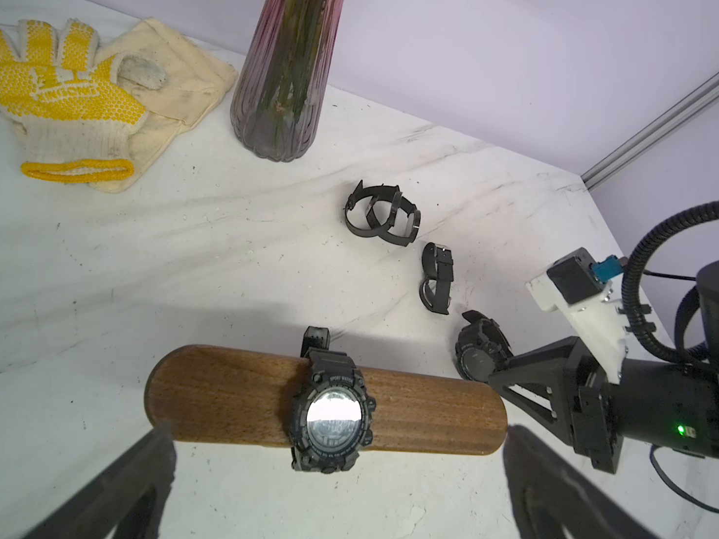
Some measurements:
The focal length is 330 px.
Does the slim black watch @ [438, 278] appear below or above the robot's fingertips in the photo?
The slim black watch @ [438, 278] appears above the robot's fingertips in the photo.

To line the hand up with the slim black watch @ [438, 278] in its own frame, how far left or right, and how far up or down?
It's 4.4 in to the right and 4.2 in down in the gripper's frame.

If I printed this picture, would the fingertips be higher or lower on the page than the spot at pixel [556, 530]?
The fingertips are higher in the picture.

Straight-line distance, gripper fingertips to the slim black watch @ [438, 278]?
Something like 12.3 in.

